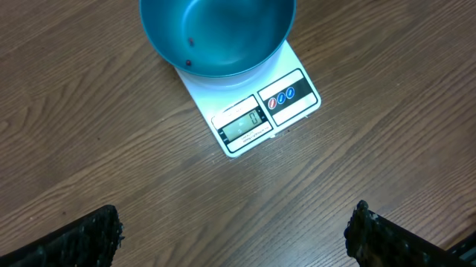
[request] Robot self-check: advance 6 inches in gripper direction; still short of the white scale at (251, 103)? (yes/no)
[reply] Yes.
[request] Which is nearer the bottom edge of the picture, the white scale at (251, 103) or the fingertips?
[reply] The fingertips.
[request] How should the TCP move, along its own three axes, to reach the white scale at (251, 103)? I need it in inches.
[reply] Right 0.7 inches, down 1.4 inches, forward 9.7 inches.
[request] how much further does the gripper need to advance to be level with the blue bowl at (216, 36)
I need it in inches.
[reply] 11.2 inches.
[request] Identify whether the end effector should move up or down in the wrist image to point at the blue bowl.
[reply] Up.
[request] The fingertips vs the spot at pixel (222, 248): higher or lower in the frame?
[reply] Higher.
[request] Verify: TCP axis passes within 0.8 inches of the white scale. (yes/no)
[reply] No.
